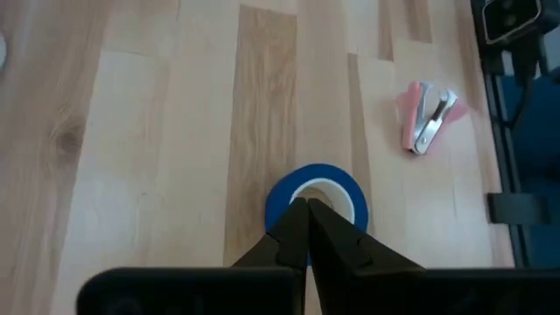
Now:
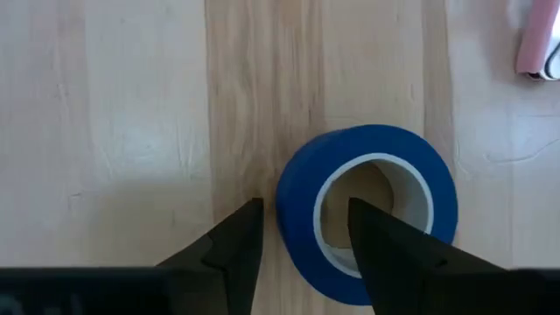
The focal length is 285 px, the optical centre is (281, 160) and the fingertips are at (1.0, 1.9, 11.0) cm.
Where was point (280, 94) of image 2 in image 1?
[271, 146]
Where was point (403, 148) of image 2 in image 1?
[338, 177]
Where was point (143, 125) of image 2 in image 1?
[191, 158]
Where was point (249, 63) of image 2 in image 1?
[255, 129]
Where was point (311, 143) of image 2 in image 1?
[287, 175]
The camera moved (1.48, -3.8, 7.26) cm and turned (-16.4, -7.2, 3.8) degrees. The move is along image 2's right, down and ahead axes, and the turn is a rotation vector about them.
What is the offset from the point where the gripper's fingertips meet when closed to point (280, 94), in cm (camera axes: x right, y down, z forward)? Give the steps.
Match in image 1: (271, 146)
Lens distortion: small
Corrected for the turn = (271, 146) rotated by (16.4, 7.2, -3.8) degrees = (304, 60)
Parallax in y = 60 - 94 = -34 px
Pixels from centre = 60 - 160 = -100 px
Depth = (focal length × move down - pixels from centre × move ahead) / parallax = (285 × (-3.8) - (-100) × 7.26) / (-34) = (-1083 - (-726)) / (-34) = -357 / (-34) = 10.5 cm
Right of the camera = (x - centre x) × depth / focal length = (280 - 281) × 10.5 / 285 = 0.0 cm
Down from the camera = (y - centre y) × depth / focal length = (94 - 160) × 10.5 / 285 = -2.4 cm
From the fingertips = (right, down, depth) - fingertips = (0.0, -2.4, 10.5) - (1.0, 1.9, 11.0) = (-1.0, -4.3, -0.5) cm
Between the fingers? no
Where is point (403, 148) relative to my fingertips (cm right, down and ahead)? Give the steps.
Match in image 1: (338, 177)
Lens distortion: small
Corrected for the turn = (338, 177) rotated by (16.4, 7.2, -3.8) degrees = (377, 88)
Parallax in y = 88 - 148 = -60 px
Pixels from centre = 88 - 160 = -72 px
Depth = (focal length × move down - pixels from centre × move ahead) / parallax = (285 × (-3.8) - (-72) × 7.26) / (-60) = (-1083 - (-522.72)) / (-60) = -560.28 / (-60) = 9.3 cm
Right of the camera = (x - centre x) × depth / focal length = (403 - 281) × 9.3 / 285 = 4.0 cm
Down from the camera = (y - centre y) × depth / focal length = (148 - 160) × 9.3 / 285 = -0.4 cm
From the fingertips = (right, down, depth) - fingertips = (4.0, -0.4, 9.3) - (1.0, 1.9, 11.0) = (3.0, -2.3, -1.7) cm
Between the fingers? no
